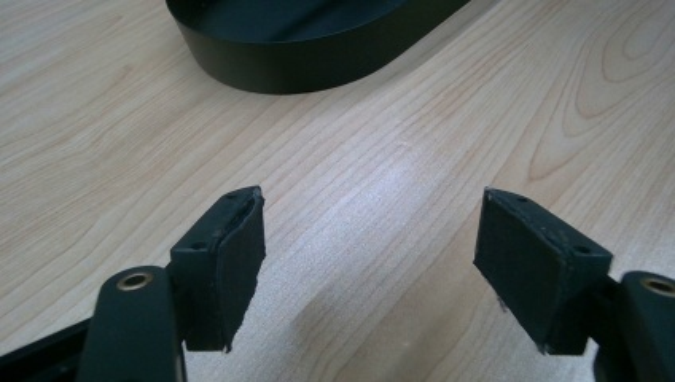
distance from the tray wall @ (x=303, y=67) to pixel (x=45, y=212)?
13.9 centimeters
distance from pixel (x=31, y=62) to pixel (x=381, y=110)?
23.5 centimeters
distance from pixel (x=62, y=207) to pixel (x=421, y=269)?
16.2 centimeters
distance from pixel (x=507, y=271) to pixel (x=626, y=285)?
2.5 centimeters
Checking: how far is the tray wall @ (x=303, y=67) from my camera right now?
17.1 centimeters
